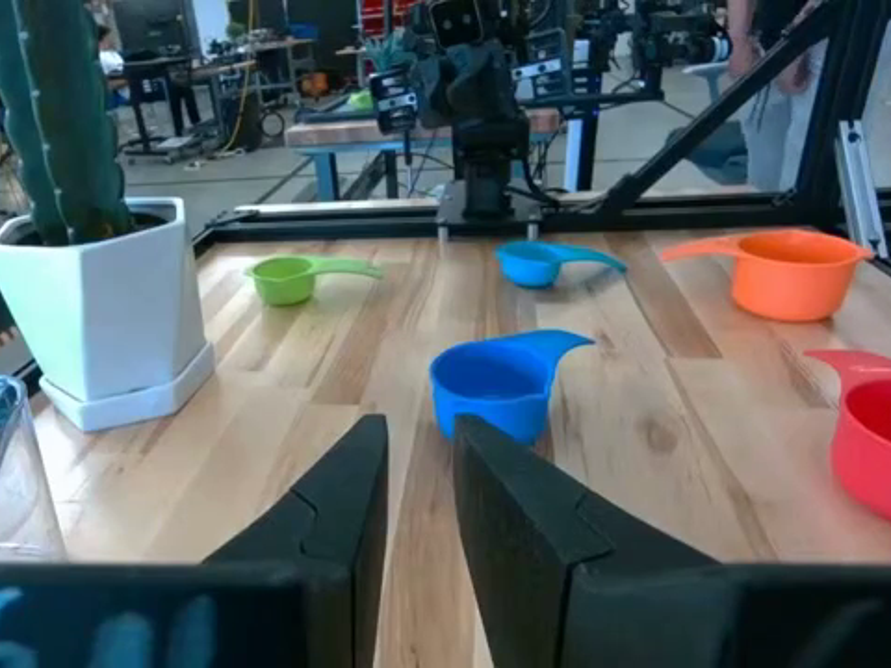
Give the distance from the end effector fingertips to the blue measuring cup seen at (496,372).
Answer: Approx. 314 millimeters
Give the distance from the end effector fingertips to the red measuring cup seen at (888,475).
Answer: Approx. 299 millimeters
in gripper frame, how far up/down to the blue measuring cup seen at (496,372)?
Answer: Down 107 millimeters
